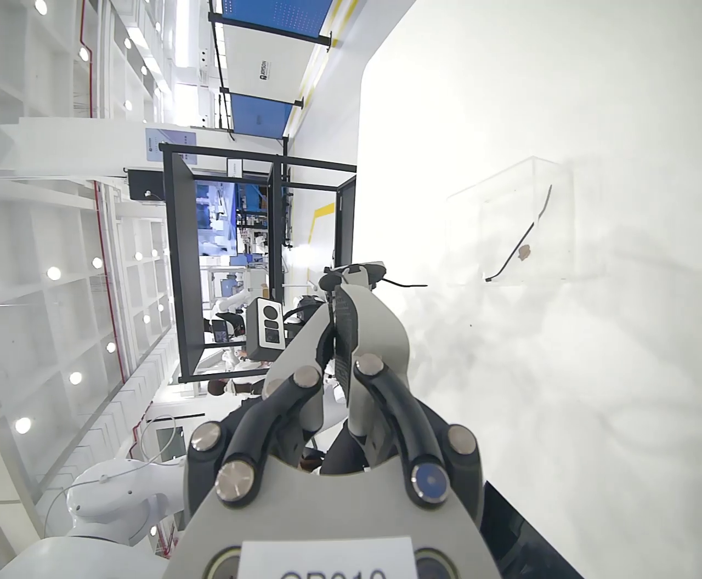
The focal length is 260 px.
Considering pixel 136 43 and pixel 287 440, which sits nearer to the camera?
pixel 287 440

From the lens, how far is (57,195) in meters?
2.554

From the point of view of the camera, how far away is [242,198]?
3.712 meters

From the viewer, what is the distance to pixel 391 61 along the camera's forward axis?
447mm

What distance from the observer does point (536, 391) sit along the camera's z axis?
22.9cm

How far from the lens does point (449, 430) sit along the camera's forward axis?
6.9 cm

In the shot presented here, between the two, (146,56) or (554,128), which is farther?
(146,56)

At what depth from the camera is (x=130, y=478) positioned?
0.402m

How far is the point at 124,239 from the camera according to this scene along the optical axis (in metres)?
3.655

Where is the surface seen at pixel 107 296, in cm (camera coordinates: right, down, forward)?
(-312.1, 11.8, 337.6)

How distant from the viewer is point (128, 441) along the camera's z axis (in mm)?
3023

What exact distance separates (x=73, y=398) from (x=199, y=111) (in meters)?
4.266

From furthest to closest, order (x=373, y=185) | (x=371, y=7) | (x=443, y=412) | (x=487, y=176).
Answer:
(x=371, y=7) → (x=373, y=185) → (x=443, y=412) → (x=487, y=176)

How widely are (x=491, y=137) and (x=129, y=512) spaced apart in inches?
27.79

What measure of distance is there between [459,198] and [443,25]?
0.249 m

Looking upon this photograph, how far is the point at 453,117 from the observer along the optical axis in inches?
12.44

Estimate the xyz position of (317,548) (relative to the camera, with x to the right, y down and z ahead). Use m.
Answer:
(-0.005, 0.050, 0.048)

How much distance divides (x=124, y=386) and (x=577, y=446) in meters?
4.479

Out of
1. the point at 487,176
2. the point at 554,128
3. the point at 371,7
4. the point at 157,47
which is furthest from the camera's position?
the point at 157,47

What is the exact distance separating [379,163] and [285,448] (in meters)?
0.509

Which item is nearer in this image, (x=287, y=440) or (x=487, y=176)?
(x=287, y=440)

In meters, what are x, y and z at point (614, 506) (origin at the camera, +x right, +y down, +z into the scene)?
(0.198, 0.159, 0.166)

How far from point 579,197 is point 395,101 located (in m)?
0.364
